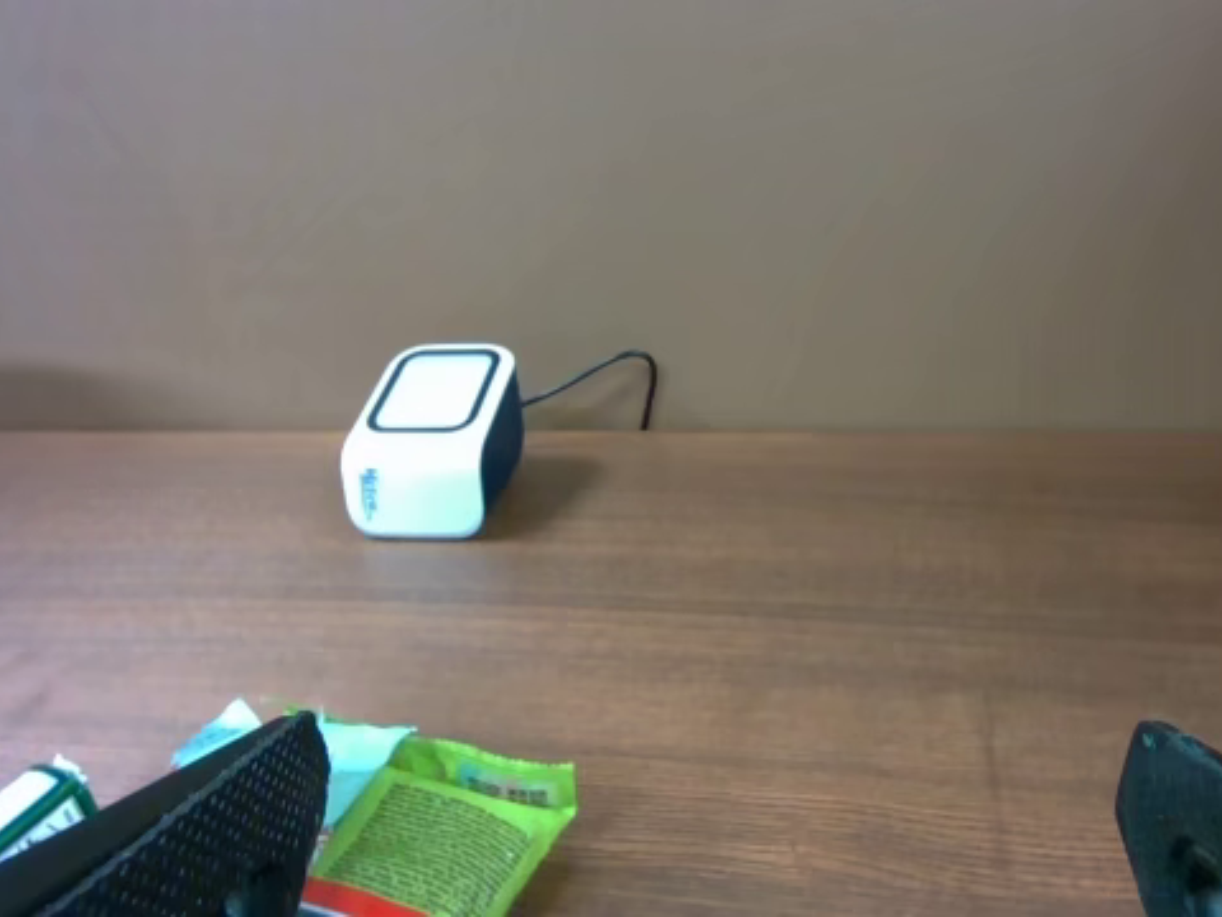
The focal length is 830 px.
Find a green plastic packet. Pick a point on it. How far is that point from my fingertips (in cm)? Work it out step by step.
Where the fingertips would meet: at (721, 759), depth ≈ 9.5 cm
Green plastic packet: at (456, 818), depth ≈ 26.8 cm
Forward = object depth - fingertip depth = 26.8 - 9.5 = 17.3 cm
Right of the fingertips ≈ -8.7 cm
Down from the fingertips ≈ 8.4 cm
Straight-line distance = √(forward² + right² + down²) = √(17.3² + (-8.7)² + 8.4²) = 21.1 cm
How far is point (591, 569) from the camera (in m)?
0.469
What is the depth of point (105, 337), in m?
0.668
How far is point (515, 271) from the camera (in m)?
0.604
